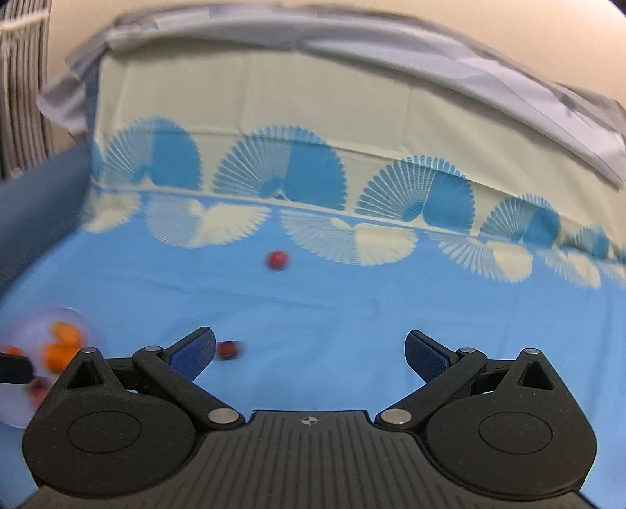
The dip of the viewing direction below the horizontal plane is 35 deg.
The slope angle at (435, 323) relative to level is 0 deg.
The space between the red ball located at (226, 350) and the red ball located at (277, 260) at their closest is 15.9 cm.
